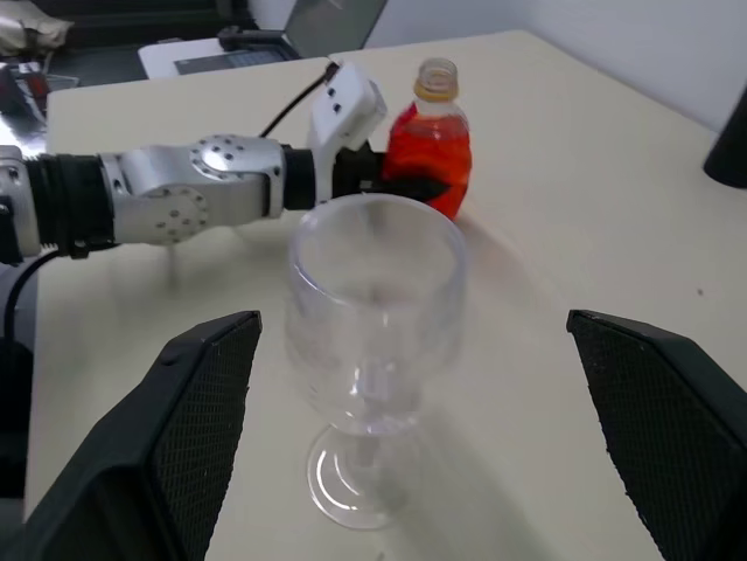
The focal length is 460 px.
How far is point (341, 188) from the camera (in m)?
0.364
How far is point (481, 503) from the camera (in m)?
0.266
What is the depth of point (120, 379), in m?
0.311
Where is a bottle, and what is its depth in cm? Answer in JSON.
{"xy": [428, 137], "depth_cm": 35.8}
